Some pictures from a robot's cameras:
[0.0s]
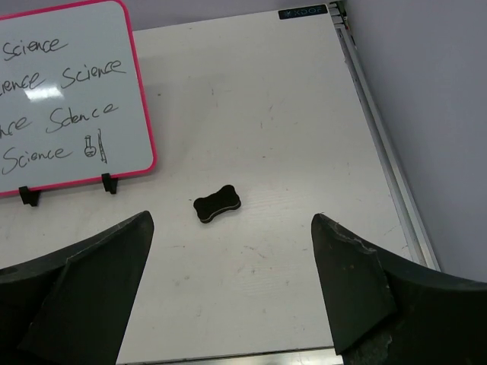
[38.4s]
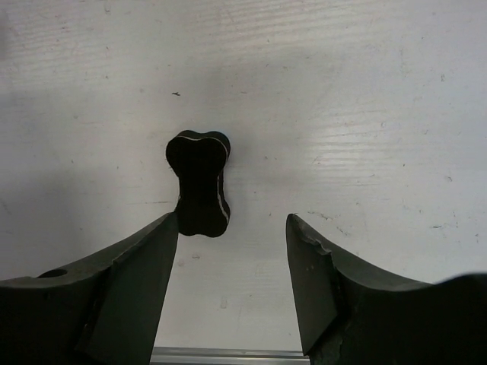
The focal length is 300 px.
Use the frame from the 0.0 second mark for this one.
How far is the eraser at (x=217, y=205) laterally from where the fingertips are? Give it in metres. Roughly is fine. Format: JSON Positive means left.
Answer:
{"left_m": 0.04}
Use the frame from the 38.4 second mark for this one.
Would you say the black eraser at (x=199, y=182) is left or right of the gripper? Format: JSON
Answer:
{"answer": "left"}
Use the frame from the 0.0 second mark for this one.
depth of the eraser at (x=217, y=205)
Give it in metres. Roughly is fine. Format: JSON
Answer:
{"answer_m": 0.47}
